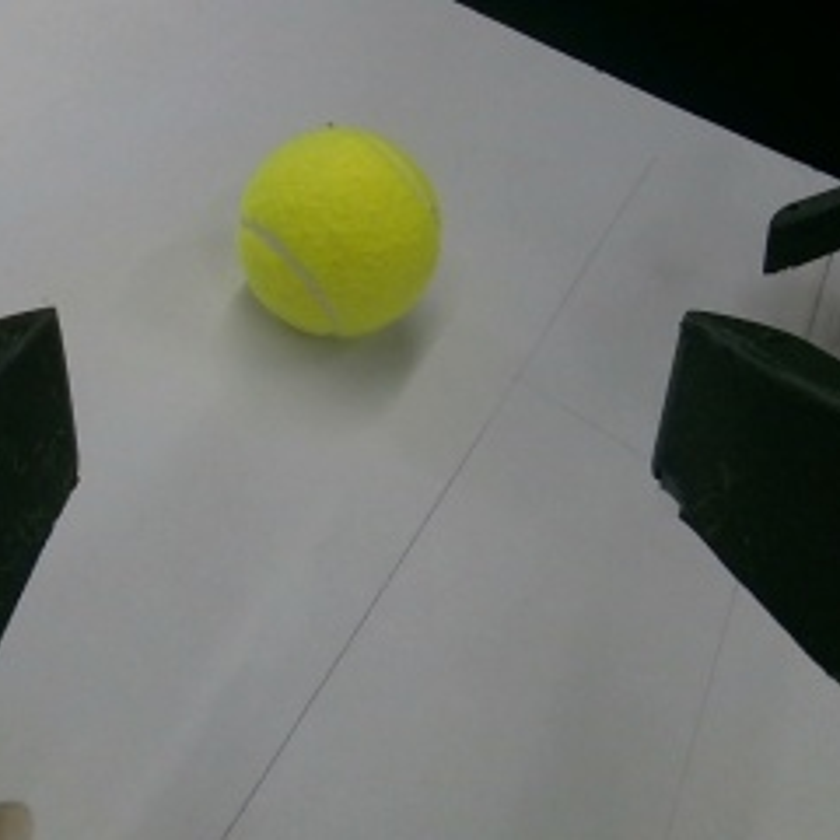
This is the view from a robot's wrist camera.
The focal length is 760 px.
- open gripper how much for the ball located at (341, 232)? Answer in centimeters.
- 6.2 centimeters
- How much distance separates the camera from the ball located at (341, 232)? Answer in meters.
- 0.219 meters
